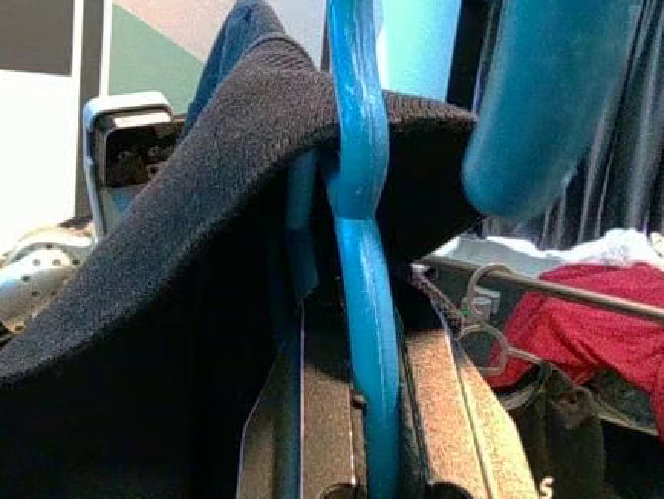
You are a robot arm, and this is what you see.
Q1. Can you tell how far the spot at pixel (412, 487) is from the camera (mm)? Number only.
A1. 66

Q2. What distance is the spot at pixel (378, 475) from the camera at (mm)? Number only.
A2. 70

Q3. 2000 mm: is the spot at pixel (592, 412) farther than that from the camera?
A3. no

Q4. Give me the range from the camera to the spot at pixel (297, 392). In mm, please. Number only.
A4. 69

Q5. 50 mm: is the spot at pixel (338, 150) farther than that from the camera?
A5. yes

Q6. Where along the depth axis is the spot at pixel (427, 444), counting from the camera (mm)? Number only.
A6. 65

Q7. What's the camera's distance to the spot at pixel (557, 176) (mm)? Number only.
A7. 56

